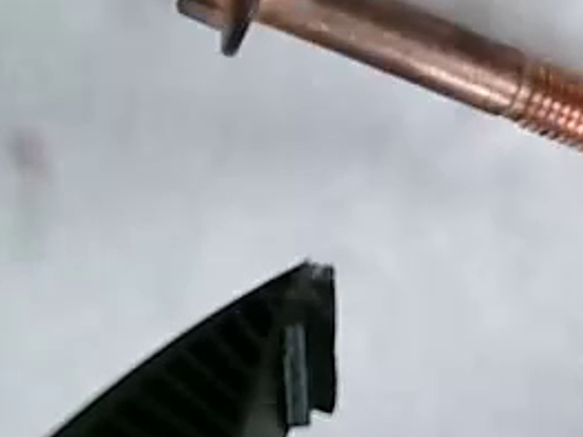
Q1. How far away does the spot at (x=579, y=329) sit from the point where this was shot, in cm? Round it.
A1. around 17 cm

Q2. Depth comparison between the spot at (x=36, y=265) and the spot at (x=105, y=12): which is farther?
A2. the spot at (x=36, y=265)

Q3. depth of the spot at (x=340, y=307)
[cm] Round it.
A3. around 18 cm

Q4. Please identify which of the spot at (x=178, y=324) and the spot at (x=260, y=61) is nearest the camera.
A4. the spot at (x=260, y=61)

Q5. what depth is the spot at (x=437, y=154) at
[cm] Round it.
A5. around 15 cm

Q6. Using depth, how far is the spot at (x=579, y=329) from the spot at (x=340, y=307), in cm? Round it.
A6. around 4 cm

